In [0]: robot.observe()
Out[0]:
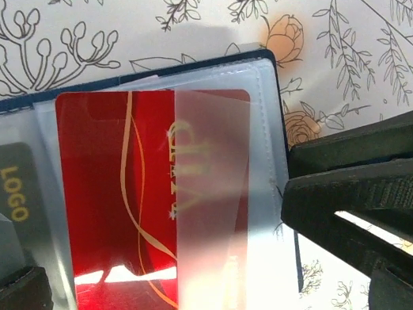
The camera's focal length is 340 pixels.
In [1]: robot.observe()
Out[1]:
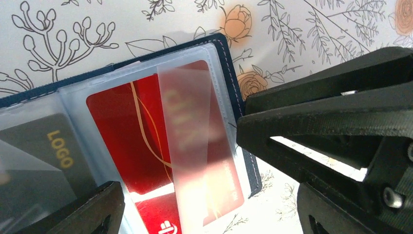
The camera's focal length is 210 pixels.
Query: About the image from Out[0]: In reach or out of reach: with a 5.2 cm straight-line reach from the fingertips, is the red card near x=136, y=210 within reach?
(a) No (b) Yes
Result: (b)
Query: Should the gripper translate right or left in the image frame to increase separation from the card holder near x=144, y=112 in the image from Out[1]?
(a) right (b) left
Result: (a)
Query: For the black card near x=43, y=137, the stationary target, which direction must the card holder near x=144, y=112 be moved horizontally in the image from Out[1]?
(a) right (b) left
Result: (b)
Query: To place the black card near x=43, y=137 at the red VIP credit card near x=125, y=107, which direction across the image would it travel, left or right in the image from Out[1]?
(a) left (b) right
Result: (b)
